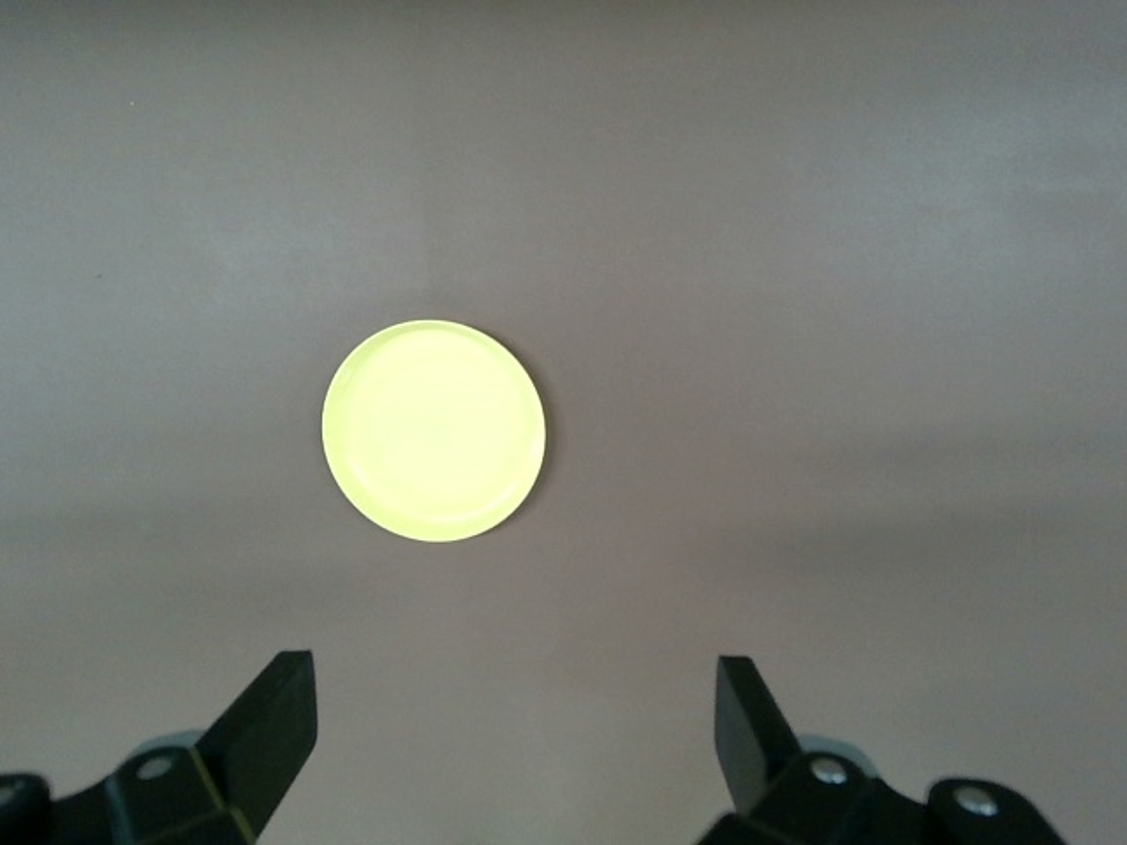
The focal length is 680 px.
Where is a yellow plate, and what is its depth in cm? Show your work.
Location: (432, 421)
Edge pixels: (323, 431), (545, 431)
Size in pixels = 545 - 323 = 222 px
Real size ~ 18.3 cm
Depth = focal length * real size / size in pixels = 680 * 18.3 / 222 = 56.1 cm
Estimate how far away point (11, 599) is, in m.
0.612
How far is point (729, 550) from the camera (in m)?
0.573
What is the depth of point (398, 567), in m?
0.591
